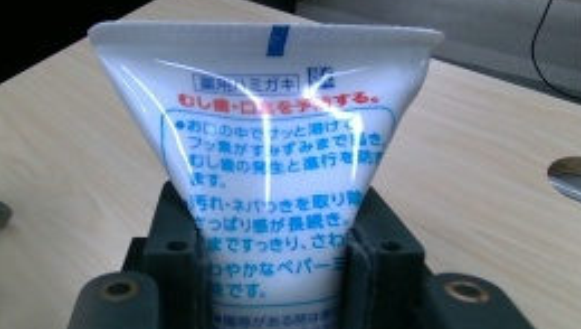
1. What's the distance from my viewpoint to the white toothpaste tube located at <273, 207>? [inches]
3.3
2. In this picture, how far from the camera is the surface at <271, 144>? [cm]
8.3
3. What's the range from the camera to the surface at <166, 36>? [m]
0.081
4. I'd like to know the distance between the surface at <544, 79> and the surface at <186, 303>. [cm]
166.4
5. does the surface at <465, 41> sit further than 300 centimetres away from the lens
No.
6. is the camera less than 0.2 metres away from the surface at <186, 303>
Yes.
